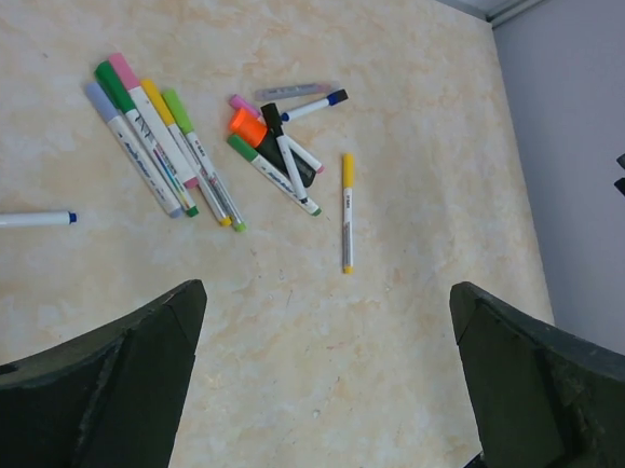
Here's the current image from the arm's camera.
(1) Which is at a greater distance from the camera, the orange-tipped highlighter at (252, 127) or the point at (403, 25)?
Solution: the point at (403, 25)
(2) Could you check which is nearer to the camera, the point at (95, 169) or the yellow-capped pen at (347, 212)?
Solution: the point at (95, 169)
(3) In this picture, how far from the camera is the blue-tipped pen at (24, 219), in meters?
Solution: about 0.298 m
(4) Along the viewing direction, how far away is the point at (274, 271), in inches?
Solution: about 16.6 in
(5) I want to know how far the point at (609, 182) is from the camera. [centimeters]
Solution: about 74.9 cm
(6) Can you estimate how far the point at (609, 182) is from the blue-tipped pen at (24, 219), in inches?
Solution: about 34.4 in
